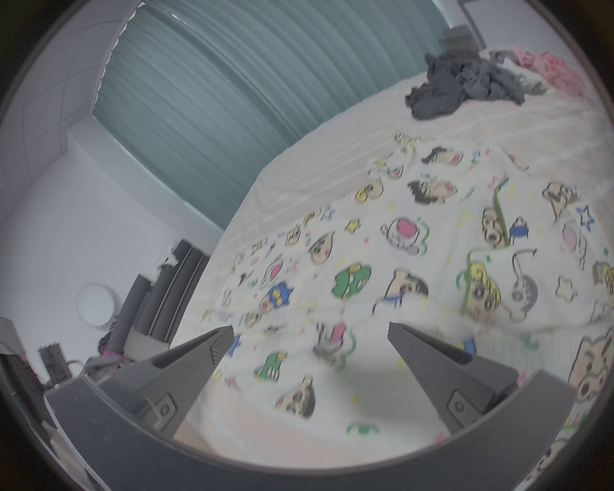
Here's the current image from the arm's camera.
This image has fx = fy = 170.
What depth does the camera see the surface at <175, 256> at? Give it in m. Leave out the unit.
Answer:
1.618
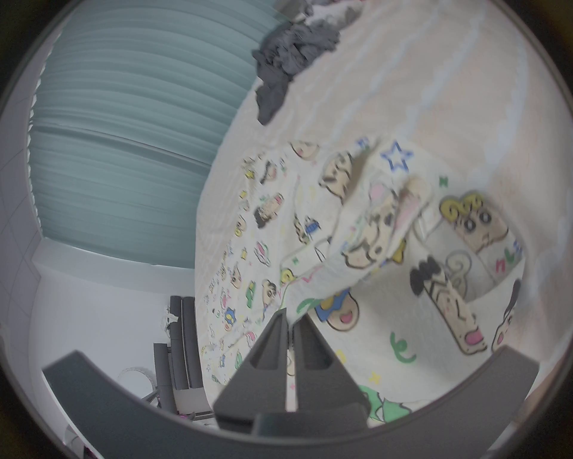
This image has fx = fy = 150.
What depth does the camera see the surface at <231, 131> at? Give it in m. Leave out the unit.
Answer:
0.832
